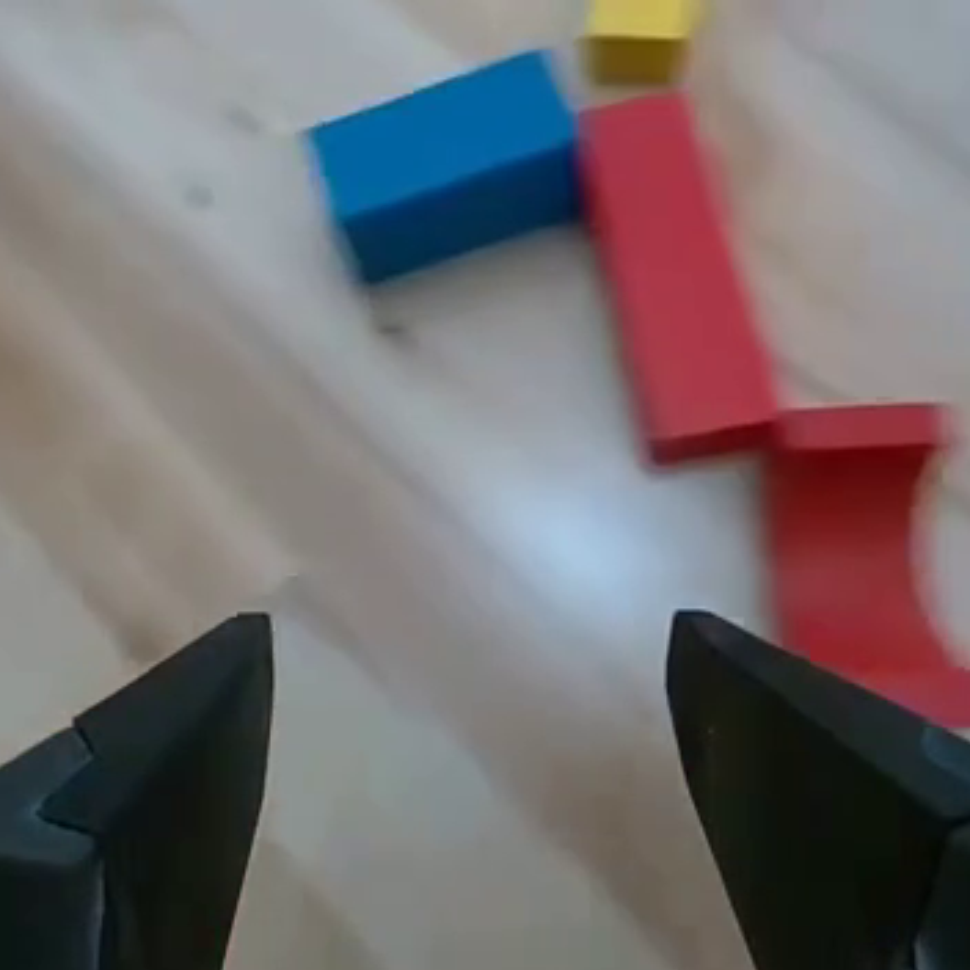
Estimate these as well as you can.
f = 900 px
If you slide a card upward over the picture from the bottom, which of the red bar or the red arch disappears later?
The red bar

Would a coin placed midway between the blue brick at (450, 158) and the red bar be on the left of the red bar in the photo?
Yes

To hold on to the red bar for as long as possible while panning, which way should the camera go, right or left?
Right

